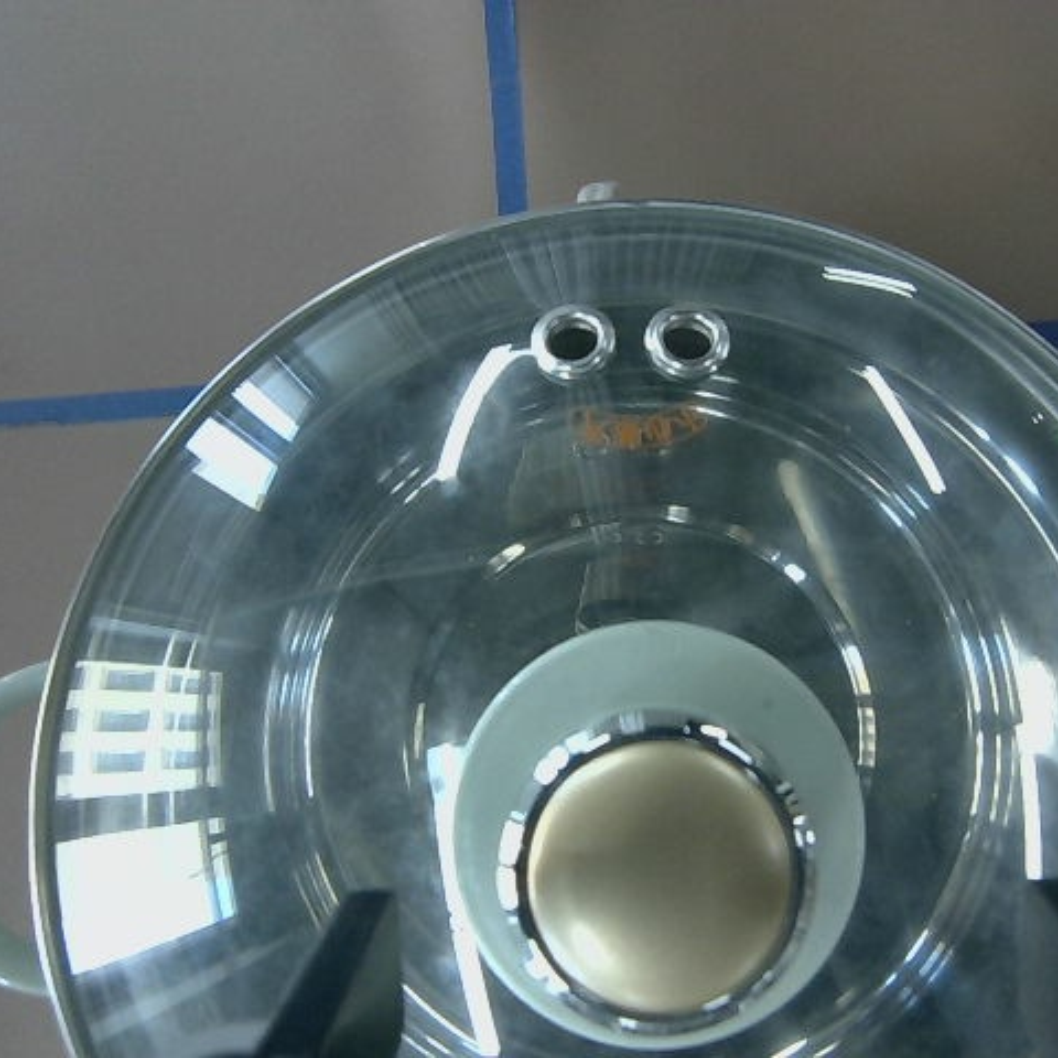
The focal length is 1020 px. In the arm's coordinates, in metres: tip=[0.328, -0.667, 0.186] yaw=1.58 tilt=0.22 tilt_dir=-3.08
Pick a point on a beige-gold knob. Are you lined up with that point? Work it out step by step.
Beige-gold knob: at (660, 869)
Going straight down, the gripper lands at: (703, 905)
Offset right in the picture: about -0.007 m
Offset up in the picture: about 0.010 m
Picture right, in the arm's axes = (cos(yaw), sin(yaw)) = (cos(1.58), sin(1.58)) = (-0.009, 1.000)
Picture up, in the arm's axes = (-sin(yaw), cos(yaw)) = (-1.000, -0.009)
Move = offset right * picture right + offset up * picture up = -0.007 * (-0.009, 1.000) + 0.010 * (-1.000, -0.009) = (-0.010, -0.007) m
Goal = tip + move = (0.328, -0.667) + (-0.010, -0.007) = (0.318, -0.674) m
Length of the move = sqrt((-0.010)^2 + (-0.007)^2) = 0.012 m
Lined up (within 0.02 m)? 0.012 < 0.02, so yes
